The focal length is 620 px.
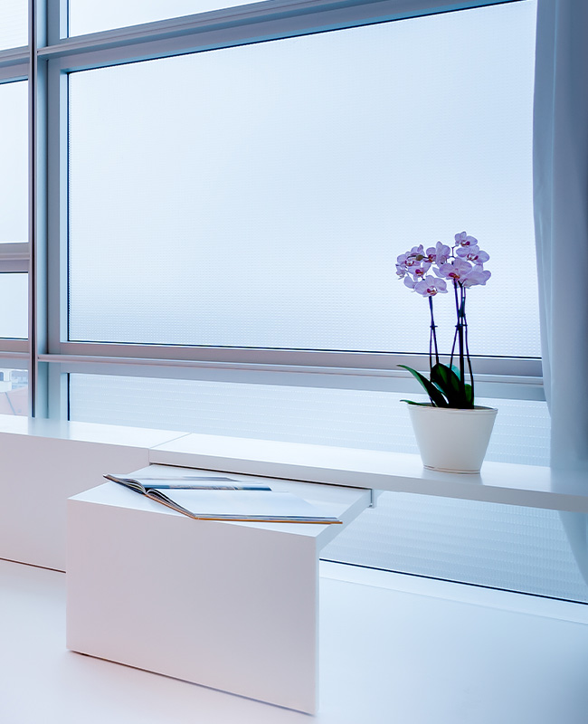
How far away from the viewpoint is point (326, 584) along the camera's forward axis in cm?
161

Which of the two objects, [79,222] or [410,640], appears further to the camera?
[79,222]

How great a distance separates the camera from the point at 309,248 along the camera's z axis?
5.82 ft

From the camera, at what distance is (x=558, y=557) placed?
1.54 m

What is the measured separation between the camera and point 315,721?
1035 mm

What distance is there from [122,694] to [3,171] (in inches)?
72.2

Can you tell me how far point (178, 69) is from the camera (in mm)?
1910

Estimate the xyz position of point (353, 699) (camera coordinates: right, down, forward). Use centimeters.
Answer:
(11, 60, 110)

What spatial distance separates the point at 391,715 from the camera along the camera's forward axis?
107 cm

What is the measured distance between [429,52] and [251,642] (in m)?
1.48

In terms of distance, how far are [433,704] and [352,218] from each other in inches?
46.8

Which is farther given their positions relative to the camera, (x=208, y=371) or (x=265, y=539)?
(x=208, y=371)

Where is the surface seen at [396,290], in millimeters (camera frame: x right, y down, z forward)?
(279, -196, 1684)

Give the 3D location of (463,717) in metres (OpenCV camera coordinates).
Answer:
(0.29, 0.61, 1.07)

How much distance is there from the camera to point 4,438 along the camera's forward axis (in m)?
1.71

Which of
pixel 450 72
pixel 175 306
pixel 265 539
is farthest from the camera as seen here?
pixel 175 306

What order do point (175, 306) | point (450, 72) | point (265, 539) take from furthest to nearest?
point (175, 306) > point (450, 72) > point (265, 539)

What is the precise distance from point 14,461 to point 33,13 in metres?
1.46

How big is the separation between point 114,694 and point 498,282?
4.09ft

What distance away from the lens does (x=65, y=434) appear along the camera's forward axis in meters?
1.68

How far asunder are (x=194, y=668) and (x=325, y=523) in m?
0.36

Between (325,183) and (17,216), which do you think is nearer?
(325,183)

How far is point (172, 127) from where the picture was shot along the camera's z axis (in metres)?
1.91
